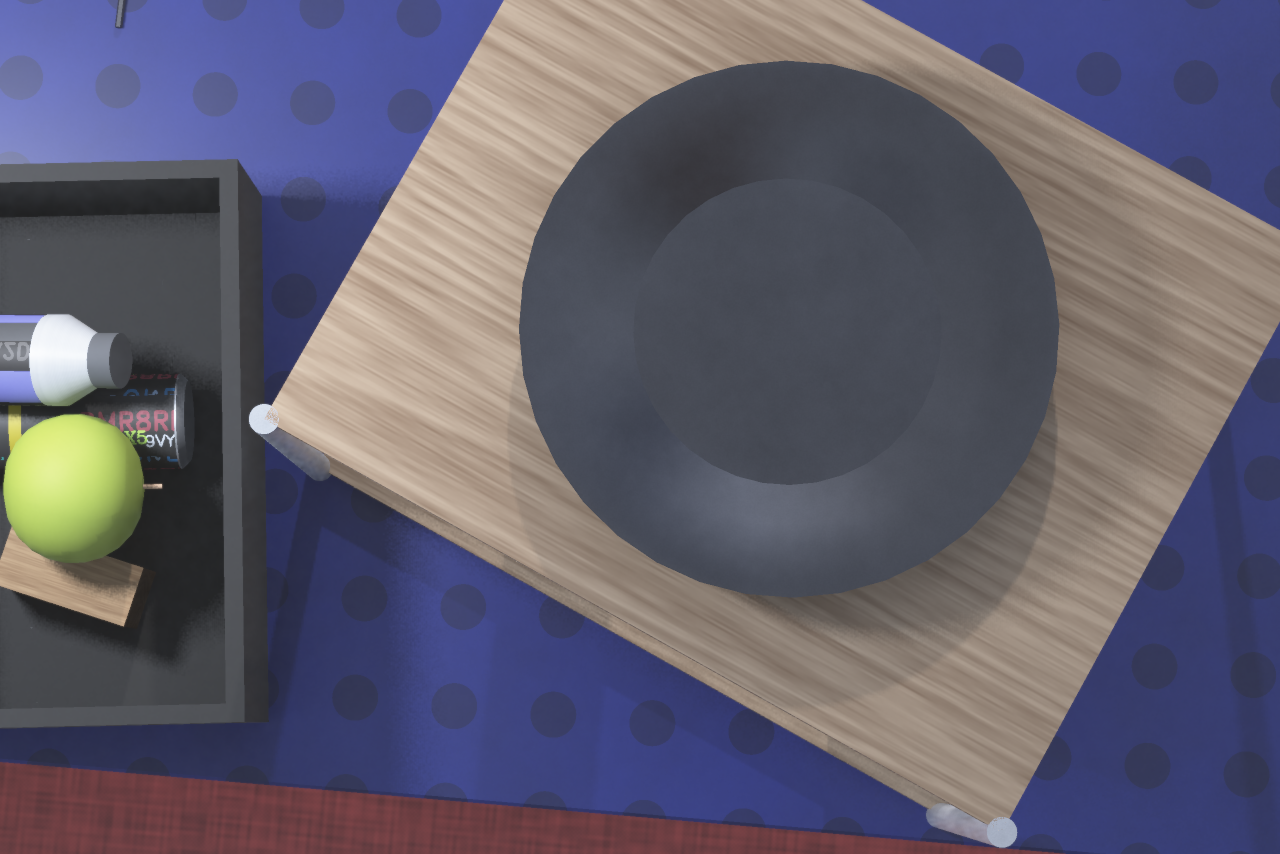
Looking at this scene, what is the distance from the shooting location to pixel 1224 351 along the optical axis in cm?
155.1

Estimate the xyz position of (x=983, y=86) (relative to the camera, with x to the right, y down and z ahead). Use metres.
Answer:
(0.165, -0.164, 1.562)

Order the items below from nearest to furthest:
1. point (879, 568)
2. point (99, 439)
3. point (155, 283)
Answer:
point (879, 568)
point (99, 439)
point (155, 283)

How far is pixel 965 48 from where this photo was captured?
1.865 m

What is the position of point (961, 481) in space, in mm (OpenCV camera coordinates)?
(152, 26, 1529)

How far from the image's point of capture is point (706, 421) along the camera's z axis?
5.057ft

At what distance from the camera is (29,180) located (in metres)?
1.732

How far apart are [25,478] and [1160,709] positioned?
0.644m

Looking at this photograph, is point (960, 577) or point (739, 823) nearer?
point (960, 577)

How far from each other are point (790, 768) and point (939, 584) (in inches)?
12.42

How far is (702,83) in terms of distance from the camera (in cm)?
154.1

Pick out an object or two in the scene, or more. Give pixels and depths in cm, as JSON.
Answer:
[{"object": "block", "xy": [78, 583], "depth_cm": 178.0}, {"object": "plate", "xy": [789, 329], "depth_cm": 154.6}]

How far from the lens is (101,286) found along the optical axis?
6.054 feet

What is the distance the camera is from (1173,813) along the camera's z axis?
1826 millimetres

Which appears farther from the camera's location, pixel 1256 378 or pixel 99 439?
pixel 1256 378

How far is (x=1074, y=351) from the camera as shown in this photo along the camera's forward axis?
1.550 metres

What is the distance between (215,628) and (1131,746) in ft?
1.709

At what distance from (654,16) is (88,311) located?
44.6 cm
